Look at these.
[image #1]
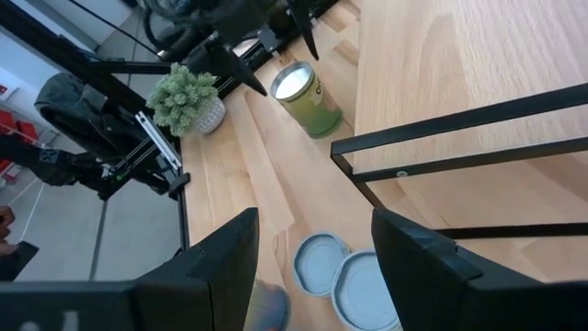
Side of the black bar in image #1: right.
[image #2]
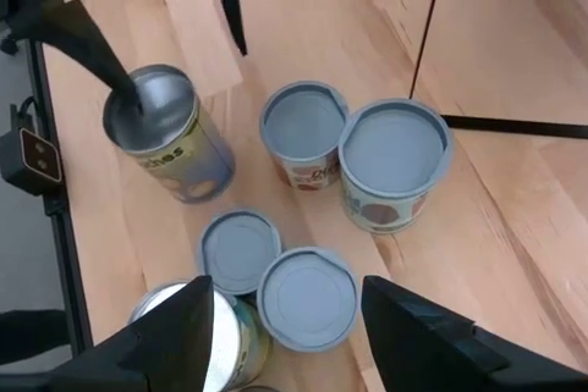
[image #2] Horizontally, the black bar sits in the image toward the left.
